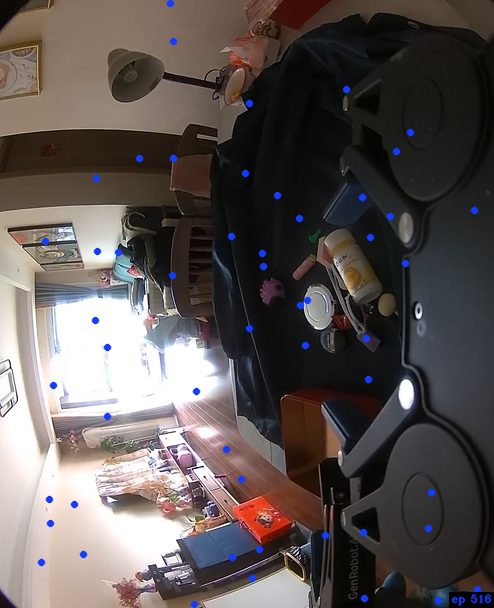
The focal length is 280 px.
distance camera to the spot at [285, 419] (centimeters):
50.5
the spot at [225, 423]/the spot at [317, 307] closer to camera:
spot at [317, 307]
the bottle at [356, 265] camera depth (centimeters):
36.7
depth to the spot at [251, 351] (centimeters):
69.5
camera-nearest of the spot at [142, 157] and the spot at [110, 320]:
spot at [142, 157]
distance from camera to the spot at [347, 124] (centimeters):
37.1
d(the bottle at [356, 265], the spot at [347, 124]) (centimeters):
23.8
